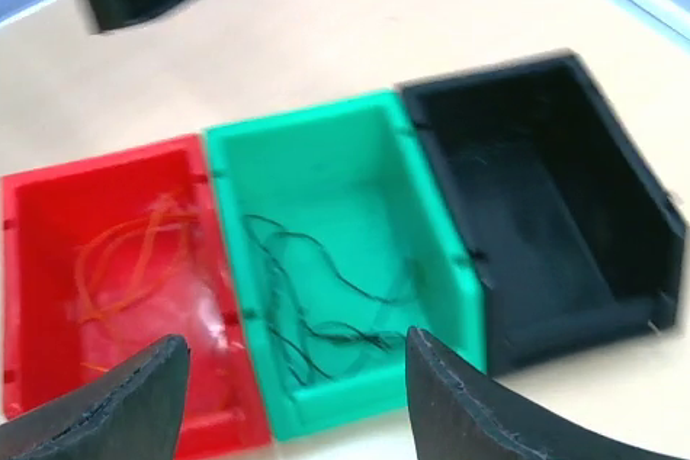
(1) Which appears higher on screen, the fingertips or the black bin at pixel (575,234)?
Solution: In the camera image, the black bin at pixel (575,234) appears higher than the fingertips.
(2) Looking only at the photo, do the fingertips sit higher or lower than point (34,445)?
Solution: The fingertips are higher in the photo.
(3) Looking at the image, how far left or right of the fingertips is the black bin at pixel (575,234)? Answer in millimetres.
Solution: My estimate is 183mm right.
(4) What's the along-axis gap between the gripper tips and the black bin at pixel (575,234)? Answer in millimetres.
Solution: 186mm.
